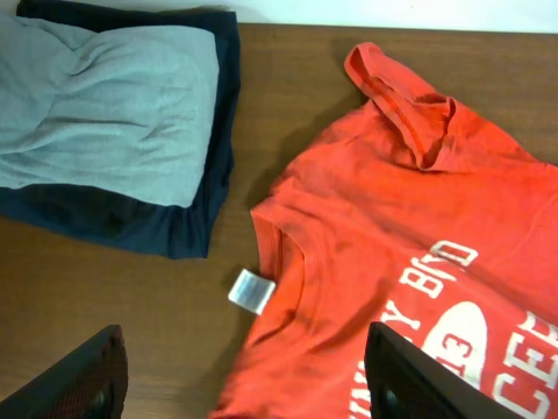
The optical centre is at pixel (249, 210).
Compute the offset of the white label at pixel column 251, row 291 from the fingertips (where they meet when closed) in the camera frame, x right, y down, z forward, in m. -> (0.005, 0.050, 0.293)
